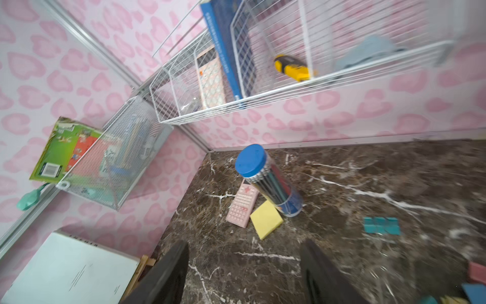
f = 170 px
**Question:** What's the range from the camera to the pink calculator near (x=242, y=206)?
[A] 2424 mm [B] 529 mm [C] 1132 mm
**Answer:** [B] 529 mm

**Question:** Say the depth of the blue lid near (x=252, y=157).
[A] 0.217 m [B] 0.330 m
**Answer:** [B] 0.330 m

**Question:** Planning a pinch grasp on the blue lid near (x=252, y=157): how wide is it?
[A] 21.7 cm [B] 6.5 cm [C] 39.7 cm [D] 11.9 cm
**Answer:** [B] 6.5 cm

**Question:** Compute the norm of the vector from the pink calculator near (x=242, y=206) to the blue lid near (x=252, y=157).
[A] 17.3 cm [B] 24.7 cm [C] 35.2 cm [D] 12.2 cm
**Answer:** [B] 24.7 cm

